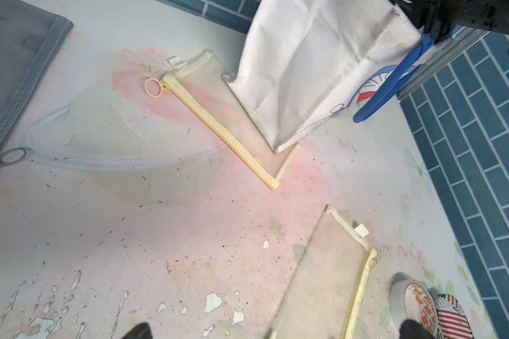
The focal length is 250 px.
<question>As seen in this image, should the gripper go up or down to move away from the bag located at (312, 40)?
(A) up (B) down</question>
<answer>B</answer>
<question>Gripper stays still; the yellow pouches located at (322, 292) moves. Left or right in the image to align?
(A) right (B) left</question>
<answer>B</answer>
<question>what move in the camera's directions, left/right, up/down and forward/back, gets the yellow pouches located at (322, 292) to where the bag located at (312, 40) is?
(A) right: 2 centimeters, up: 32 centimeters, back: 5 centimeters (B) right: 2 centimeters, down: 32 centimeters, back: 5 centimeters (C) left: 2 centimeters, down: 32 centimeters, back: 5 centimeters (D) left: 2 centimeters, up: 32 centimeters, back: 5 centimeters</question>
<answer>D</answer>
